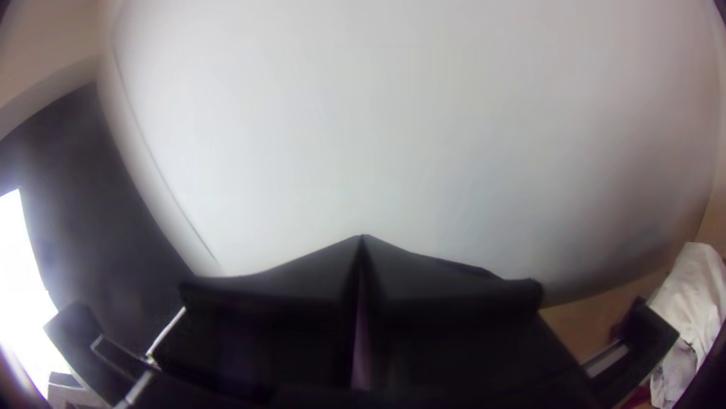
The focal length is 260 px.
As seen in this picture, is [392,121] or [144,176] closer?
[392,121]

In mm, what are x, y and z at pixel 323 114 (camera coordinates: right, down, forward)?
(-74, -108, 466)

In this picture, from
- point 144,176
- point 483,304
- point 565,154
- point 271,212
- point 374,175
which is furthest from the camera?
point 144,176

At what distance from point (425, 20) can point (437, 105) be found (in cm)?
13.5

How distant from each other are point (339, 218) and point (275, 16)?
0.445 meters

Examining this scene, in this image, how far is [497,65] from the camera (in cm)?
32.5

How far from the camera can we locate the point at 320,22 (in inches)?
14.95

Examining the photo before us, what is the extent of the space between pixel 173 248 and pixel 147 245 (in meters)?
0.192

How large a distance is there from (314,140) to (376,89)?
0.544ft

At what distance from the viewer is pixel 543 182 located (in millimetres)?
382

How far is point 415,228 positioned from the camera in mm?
520

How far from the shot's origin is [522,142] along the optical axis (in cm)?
36.6

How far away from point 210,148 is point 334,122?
415mm

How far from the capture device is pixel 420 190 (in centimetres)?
47.5

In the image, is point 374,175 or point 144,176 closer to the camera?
point 374,175

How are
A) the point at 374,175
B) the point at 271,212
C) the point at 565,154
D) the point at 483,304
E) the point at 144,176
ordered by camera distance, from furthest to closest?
the point at 144,176
the point at 271,212
the point at 374,175
the point at 565,154
the point at 483,304

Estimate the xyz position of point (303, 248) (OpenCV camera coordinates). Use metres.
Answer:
(-0.166, 0.207, 0.686)

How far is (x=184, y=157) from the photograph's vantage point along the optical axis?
717 mm

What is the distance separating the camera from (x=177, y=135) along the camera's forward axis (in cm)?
68.2

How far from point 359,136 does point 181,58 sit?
0.552 meters

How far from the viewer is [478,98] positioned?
0.361 m

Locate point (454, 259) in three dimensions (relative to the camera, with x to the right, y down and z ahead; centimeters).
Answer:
(20.1, 18.9, 52.7)

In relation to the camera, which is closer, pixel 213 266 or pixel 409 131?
pixel 409 131
